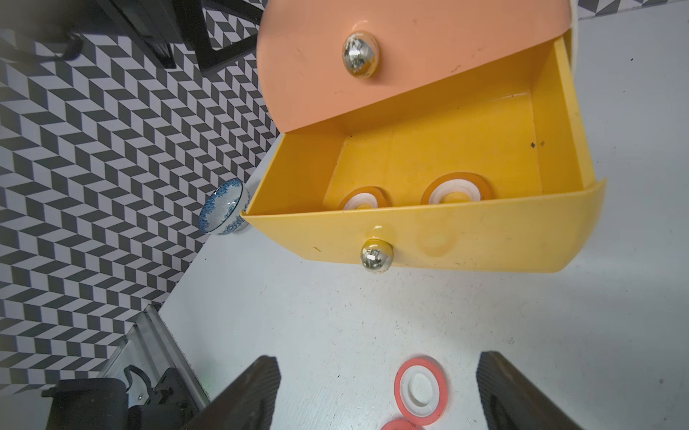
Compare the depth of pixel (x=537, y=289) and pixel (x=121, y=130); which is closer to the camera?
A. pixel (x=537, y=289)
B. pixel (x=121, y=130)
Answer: A
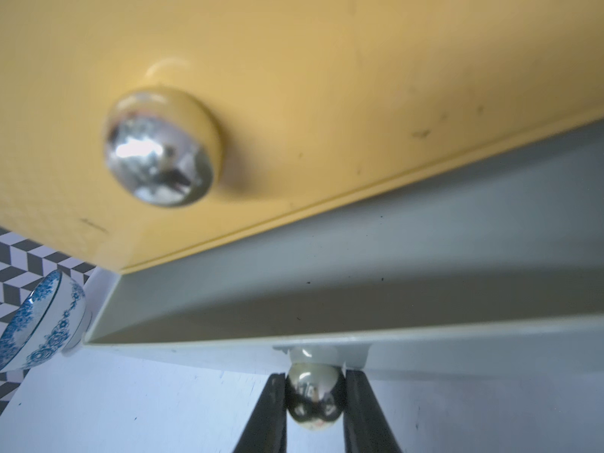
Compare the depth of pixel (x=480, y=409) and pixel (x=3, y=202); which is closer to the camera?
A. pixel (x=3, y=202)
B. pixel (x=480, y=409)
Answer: A
